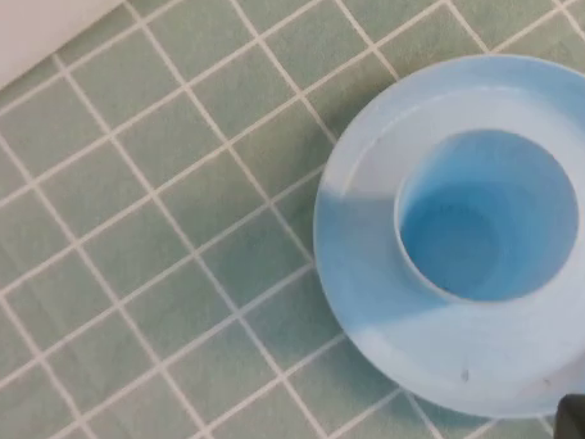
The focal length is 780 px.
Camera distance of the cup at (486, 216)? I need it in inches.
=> 16.5 in
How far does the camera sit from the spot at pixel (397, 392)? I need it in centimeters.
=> 40.9 cm
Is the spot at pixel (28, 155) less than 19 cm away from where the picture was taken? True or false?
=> False
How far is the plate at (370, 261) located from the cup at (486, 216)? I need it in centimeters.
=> 6.8 cm
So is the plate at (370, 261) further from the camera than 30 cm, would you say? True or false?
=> True
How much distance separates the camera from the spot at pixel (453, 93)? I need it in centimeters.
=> 43.8 cm
